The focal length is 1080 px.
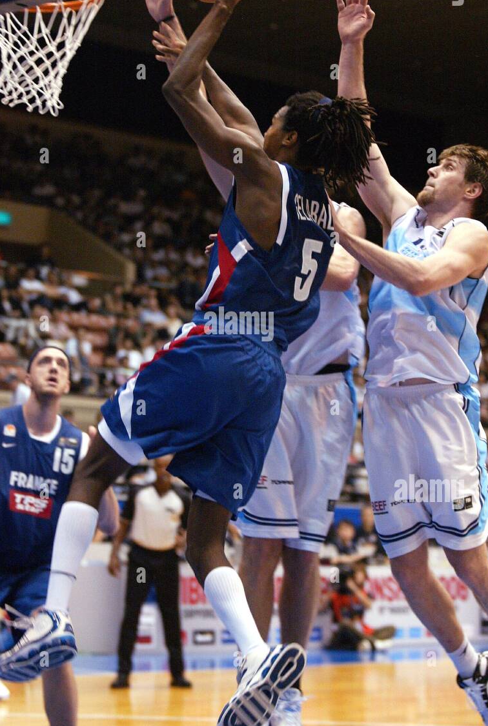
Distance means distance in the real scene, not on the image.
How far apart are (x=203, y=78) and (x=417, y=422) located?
6.38 ft

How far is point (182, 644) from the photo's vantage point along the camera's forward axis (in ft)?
35.9

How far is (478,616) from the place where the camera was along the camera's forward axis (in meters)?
14.4

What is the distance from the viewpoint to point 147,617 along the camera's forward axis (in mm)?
11995

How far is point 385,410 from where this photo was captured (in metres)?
5.42

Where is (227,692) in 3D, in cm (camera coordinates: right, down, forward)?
(-15, 291, 959)

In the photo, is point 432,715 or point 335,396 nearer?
point 335,396

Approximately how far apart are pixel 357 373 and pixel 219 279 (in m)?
12.7

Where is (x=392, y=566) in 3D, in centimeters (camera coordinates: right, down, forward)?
(74, 102, 544)

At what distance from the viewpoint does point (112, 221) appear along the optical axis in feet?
65.5

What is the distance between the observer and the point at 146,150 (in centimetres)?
2115

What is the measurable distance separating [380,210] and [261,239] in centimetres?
181

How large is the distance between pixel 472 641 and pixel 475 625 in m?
0.32

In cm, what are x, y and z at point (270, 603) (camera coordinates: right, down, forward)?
(13, 117, 526)

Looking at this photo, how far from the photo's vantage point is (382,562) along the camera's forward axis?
13.8m

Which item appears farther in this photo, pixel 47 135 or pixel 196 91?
pixel 47 135

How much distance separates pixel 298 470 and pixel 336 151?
1.75 meters

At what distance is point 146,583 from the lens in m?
10.4

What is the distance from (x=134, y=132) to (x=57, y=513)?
1549cm

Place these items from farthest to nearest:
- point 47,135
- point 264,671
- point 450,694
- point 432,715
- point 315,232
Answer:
1. point 47,135
2. point 450,694
3. point 432,715
4. point 315,232
5. point 264,671

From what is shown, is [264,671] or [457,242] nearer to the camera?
[264,671]

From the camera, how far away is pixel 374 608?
13.6 meters

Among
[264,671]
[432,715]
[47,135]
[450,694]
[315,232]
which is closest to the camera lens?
[264,671]
